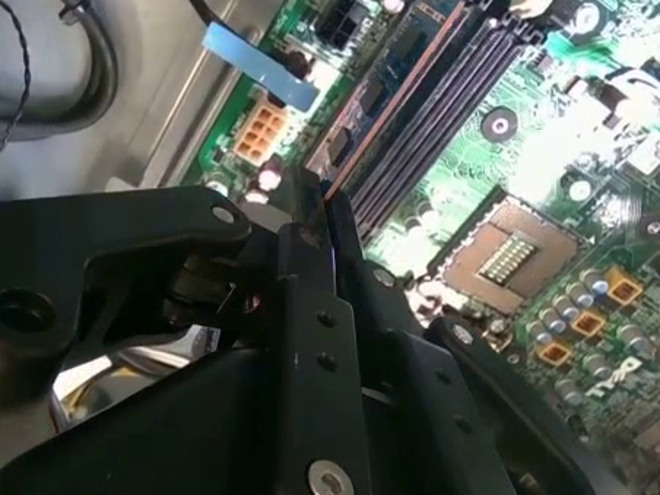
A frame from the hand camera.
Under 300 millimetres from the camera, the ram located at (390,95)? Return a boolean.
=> true
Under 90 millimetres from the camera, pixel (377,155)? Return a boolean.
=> false
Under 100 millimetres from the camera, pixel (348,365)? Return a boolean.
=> true
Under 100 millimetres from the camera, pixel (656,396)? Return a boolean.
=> false
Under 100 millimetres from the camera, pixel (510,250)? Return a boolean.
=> false
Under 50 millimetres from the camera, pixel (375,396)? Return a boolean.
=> false
